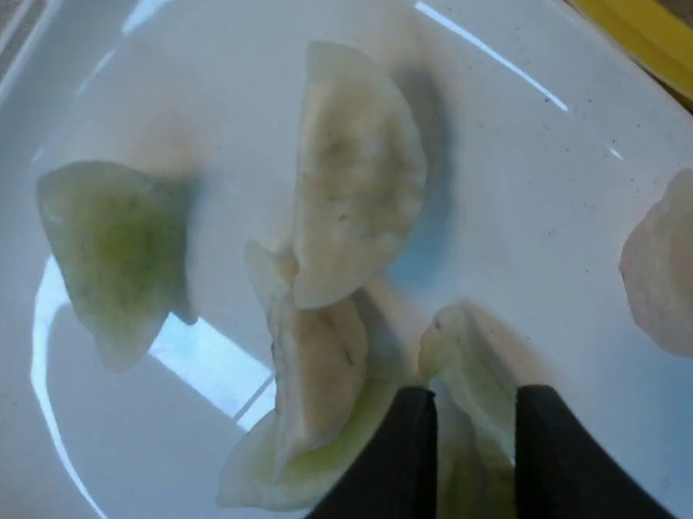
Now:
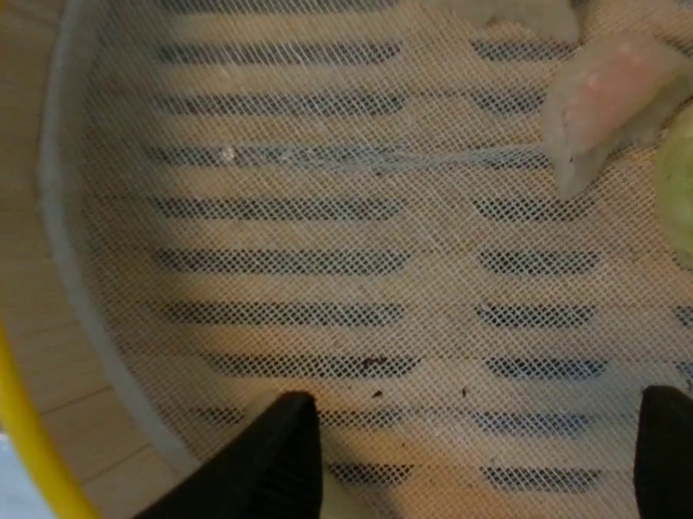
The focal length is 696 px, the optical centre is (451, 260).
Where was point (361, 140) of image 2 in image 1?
out of view
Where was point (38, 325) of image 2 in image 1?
out of view
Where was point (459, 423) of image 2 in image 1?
out of view
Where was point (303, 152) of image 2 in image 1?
out of view
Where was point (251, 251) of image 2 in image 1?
out of view
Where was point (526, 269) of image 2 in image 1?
out of view
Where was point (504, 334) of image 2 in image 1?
out of view
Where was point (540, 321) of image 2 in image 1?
out of view
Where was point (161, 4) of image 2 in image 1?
out of view
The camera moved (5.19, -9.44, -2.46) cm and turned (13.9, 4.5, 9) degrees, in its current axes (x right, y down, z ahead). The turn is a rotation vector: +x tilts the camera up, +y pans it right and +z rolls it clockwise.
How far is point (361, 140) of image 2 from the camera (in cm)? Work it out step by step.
Same point in image 1: out of view, so can't triangulate
Depth ≈ 18.4 cm
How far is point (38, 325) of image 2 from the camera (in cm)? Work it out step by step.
Same point in image 1: out of view, so can't triangulate
Depth ≈ 15.5 cm
